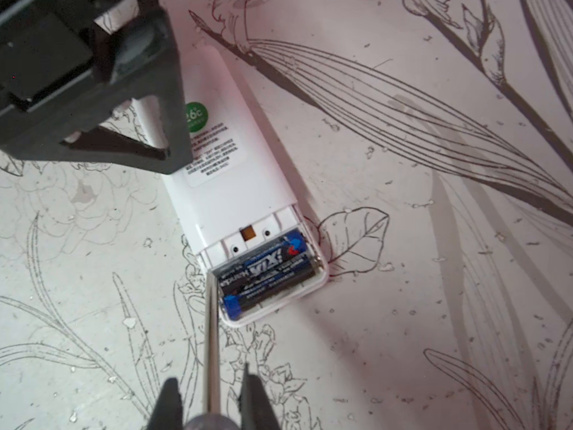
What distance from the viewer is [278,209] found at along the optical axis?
17.4 centimetres

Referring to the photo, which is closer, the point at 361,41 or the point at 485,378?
the point at 485,378

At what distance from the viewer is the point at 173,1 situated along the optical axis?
0.704 ft

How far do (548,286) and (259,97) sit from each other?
0.152 m

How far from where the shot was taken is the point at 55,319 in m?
0.175

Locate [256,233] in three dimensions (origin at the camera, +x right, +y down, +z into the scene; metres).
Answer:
(-0.015, 0.007, 0.172)

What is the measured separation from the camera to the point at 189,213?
0.171 m

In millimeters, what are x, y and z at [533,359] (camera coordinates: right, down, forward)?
(97, 54, 185)

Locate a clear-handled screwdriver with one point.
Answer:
[211,381]

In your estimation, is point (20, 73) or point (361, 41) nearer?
point (20, 73)

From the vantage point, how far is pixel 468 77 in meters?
0.211

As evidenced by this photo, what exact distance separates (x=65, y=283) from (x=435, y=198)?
186mm

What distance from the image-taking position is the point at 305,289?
0.580ft

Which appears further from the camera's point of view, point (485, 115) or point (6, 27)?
point (485, 115)

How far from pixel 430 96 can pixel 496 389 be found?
126mm

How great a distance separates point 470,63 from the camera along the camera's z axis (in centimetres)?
21.2

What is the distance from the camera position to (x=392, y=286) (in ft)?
0.616

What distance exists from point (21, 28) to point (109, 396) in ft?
0.503
